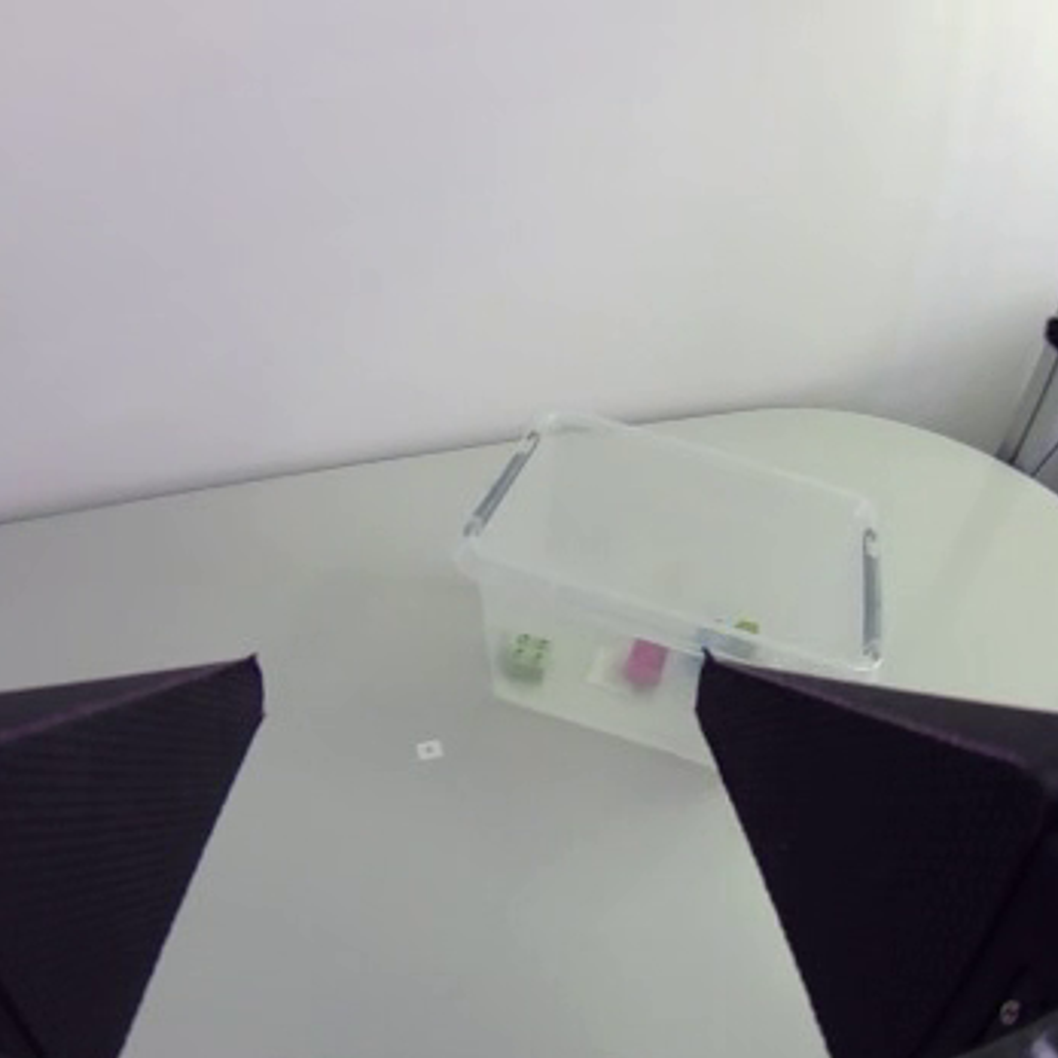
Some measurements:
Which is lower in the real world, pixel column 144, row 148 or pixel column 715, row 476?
Pixel column 715, row 476.
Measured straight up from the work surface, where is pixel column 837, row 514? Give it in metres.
~0.16 m.
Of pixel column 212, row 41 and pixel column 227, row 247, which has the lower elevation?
Pixel column 227, row 247.
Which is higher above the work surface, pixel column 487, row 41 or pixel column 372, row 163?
Pixel column 487, row 41.
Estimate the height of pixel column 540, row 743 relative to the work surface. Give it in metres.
~0.00 m.
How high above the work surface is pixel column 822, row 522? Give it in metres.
~0.15 m.
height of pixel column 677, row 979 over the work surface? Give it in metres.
~0.00 m.
